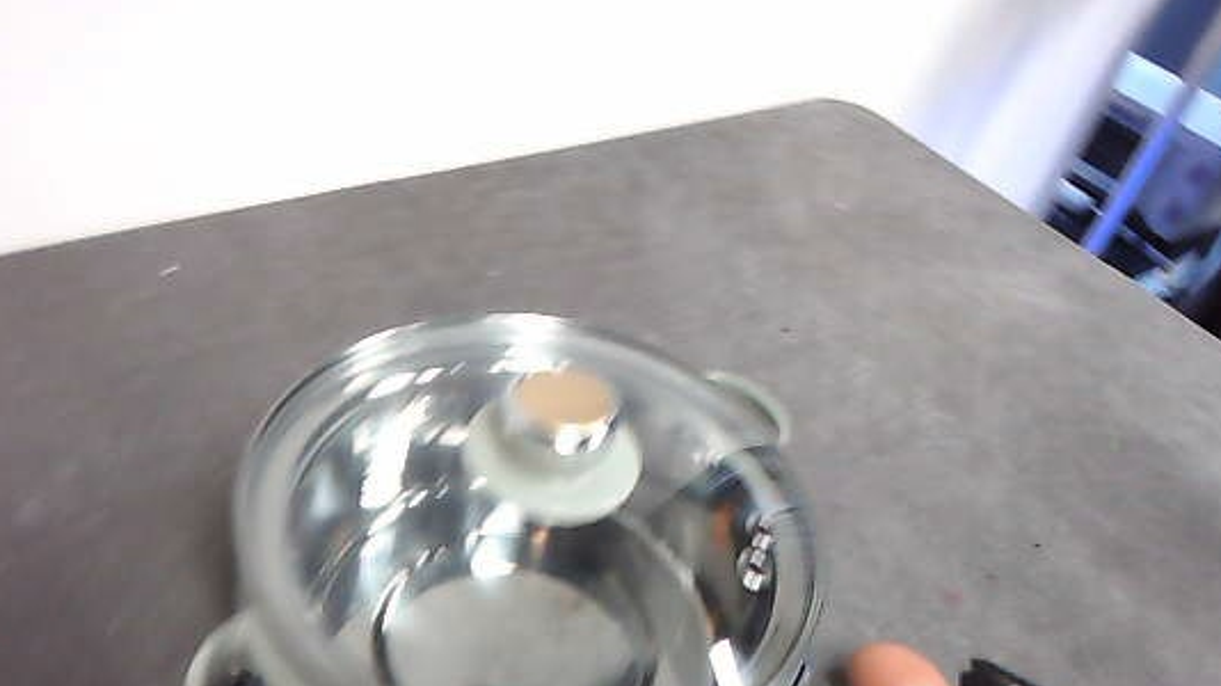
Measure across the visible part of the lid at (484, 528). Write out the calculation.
Actual size ≈ 23.4 cm
Opposite edges: (248, 456), (810, 628)
Size in pixels = √((810 − 248)² + (628 − 456)²) = 588 px
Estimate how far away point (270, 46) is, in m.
0.71
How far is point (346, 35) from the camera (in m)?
0.74
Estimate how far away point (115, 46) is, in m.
0.65
